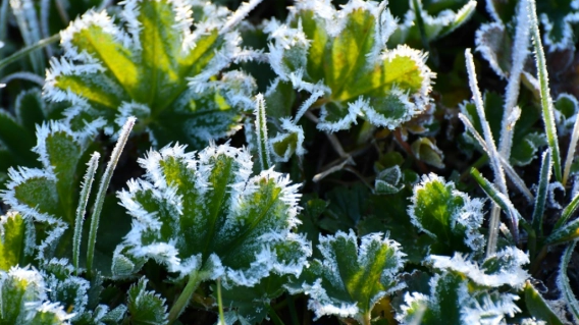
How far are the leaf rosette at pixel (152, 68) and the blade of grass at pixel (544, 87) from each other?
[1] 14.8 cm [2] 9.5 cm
2
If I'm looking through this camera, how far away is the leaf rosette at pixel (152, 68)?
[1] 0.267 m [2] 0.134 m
1
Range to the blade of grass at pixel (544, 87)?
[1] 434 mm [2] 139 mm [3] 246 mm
3
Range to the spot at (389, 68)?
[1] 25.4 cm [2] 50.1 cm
1
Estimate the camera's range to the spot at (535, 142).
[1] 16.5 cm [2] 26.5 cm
2
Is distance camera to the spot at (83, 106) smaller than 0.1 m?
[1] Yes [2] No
2
